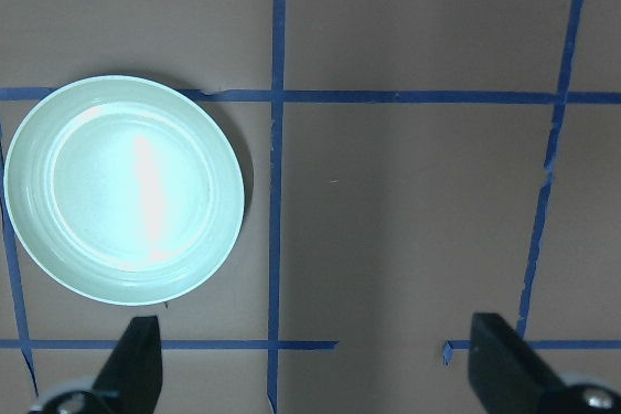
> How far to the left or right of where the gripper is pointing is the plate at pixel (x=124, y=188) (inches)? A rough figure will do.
The arm's lateral step to align the jaws with the plate at pixel (x=124, y=188) is 6 inches to the left.
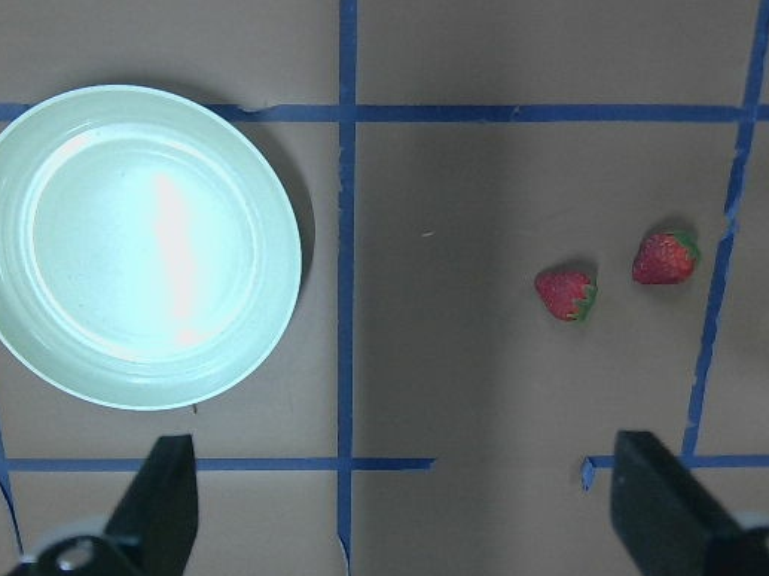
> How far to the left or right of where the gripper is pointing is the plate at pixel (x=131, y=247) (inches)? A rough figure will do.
The arm's lateral step to align the jaws with the plate at pixel (x=131, y=247) is 6 inches to the left.
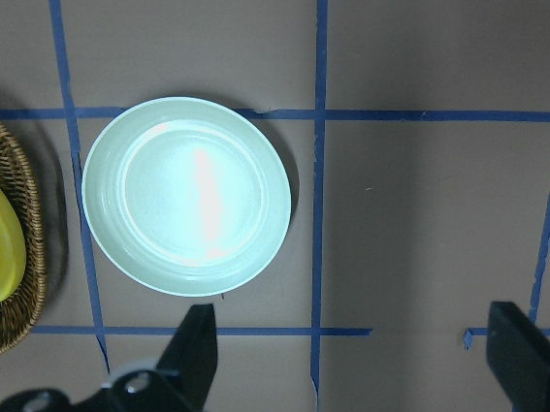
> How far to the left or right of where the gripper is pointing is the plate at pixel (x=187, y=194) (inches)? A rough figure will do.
The arm's lateral step to align the jaws with the plate at pixel (x=187, y=194) is 6 inches to the left.
